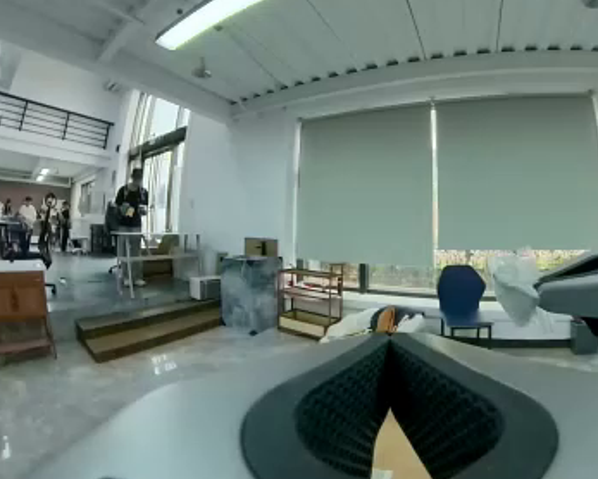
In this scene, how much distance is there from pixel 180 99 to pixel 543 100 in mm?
4354

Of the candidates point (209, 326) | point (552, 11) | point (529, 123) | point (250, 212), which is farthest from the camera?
point (250, 212)

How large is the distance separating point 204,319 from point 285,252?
1242 millimetres

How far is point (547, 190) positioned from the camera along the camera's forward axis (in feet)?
5.780

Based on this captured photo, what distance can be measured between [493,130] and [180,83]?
382.9 centimetres

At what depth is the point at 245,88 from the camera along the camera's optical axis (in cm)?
328.5

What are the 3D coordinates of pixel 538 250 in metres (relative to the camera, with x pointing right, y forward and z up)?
(2.327, 1.863, -0.180)

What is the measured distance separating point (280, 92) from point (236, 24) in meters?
1.311

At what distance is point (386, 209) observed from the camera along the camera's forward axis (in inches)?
109.40

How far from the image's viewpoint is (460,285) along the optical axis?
203.4cm

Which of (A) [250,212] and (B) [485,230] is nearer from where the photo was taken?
(B) [485,230]

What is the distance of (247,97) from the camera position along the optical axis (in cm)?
357.4

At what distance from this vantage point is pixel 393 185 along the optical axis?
8.911 feet

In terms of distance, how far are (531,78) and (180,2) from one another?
342.2 cm

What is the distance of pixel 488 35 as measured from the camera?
1.493m

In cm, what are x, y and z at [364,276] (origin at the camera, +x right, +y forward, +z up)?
(75.0, 300.3, -44.9)

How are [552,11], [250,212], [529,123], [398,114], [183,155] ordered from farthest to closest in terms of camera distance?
[183,155] → [250,212] → [398,114] → [529,123] → [552,11]

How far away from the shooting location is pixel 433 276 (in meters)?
2.627

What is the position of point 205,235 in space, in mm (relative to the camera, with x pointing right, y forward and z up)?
(-1465, 4238, 53)

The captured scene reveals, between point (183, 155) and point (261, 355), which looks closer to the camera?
point (261, 355)

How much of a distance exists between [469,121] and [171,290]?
4.357 meters

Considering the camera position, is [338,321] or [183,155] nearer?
[338,321]

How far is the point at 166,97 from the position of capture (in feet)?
9.975
